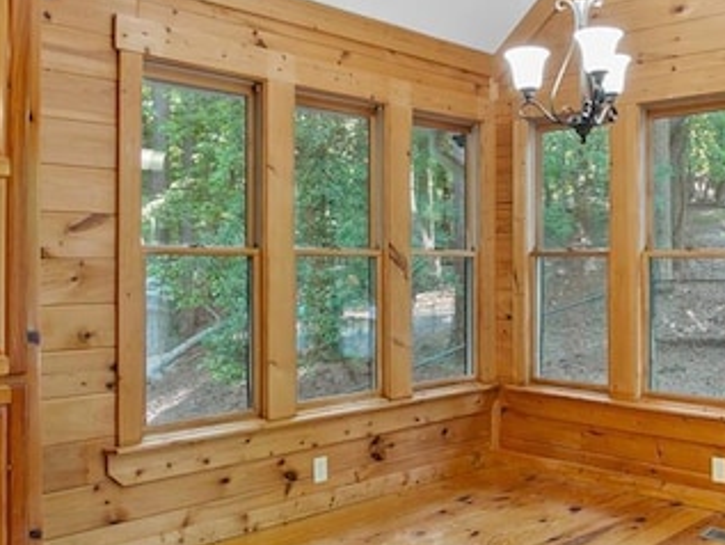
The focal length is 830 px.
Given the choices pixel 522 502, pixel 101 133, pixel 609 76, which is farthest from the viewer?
pixel 522 502

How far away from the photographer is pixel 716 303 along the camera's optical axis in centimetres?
402

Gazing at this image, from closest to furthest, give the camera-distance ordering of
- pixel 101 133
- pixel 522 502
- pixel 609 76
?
pixel 609 76
pixel 101 133
pixel 522 502

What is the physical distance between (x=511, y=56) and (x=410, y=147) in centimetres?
188

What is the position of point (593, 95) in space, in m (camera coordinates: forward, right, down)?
(2.64, 0.76, -0.59)

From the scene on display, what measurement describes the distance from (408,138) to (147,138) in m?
1.40

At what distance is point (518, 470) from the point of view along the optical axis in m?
4.86

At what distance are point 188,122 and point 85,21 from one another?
589mm

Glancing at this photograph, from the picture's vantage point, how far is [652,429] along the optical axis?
423 centimetres

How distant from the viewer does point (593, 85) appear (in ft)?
8.65

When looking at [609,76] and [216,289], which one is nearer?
[609,76]

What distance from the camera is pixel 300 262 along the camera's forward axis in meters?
4.25

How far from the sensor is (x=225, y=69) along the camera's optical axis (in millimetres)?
3884

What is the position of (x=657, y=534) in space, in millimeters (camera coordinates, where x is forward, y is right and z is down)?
(3634, 1335, 1193)

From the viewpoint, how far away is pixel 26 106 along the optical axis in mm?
2755

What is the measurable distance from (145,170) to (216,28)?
0.72 metres

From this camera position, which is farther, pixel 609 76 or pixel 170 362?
pixel 170 362

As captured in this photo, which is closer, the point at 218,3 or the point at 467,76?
the point at 218,3

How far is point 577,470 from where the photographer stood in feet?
15.1

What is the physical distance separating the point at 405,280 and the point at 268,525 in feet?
4.62

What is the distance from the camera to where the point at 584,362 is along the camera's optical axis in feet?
15.3

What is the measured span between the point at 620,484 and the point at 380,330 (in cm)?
154

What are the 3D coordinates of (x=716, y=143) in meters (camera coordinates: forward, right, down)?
(4.02, 1.82, -0.67)
